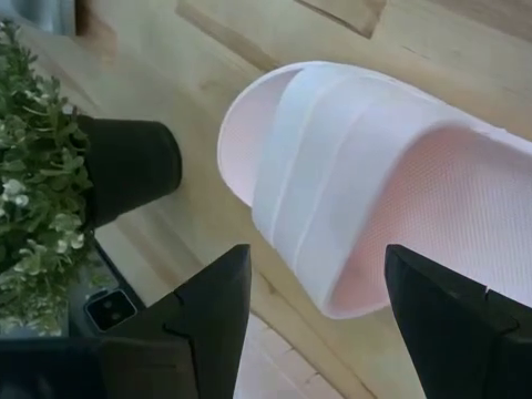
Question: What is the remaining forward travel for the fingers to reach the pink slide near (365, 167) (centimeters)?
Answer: 2.8

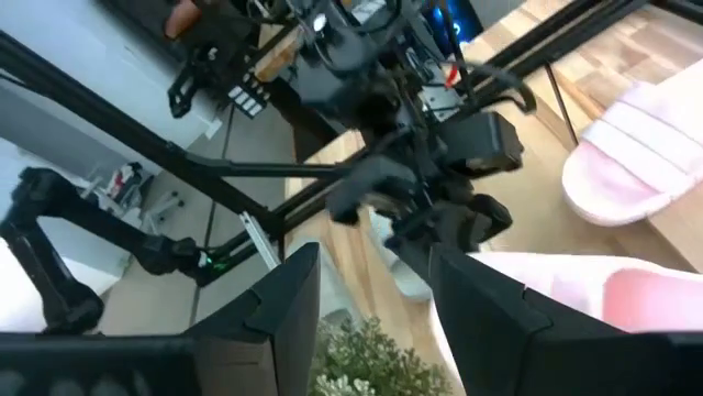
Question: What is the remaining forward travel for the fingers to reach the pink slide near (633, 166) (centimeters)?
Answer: 22.0

